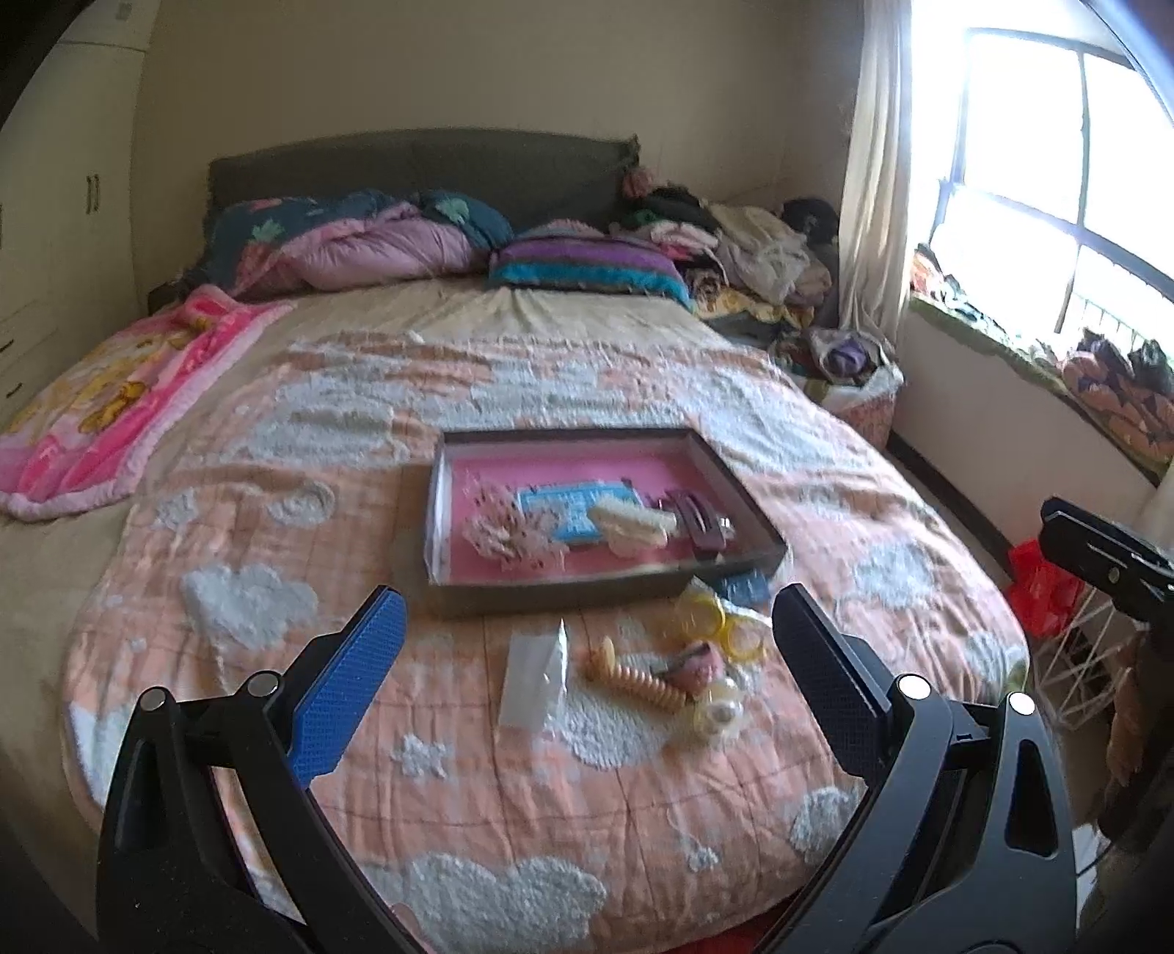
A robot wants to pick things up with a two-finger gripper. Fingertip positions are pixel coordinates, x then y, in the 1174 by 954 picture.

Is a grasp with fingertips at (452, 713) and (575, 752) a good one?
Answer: No

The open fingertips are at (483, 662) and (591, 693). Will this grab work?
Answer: Yes

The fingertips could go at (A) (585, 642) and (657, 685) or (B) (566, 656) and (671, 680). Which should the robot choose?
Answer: A

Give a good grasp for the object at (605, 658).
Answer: [[585, 648], [655, 682]]

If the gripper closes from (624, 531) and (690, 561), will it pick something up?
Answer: No

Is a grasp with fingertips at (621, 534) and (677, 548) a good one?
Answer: No

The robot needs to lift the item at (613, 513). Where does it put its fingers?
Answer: [[583, 513], [673, 548]]

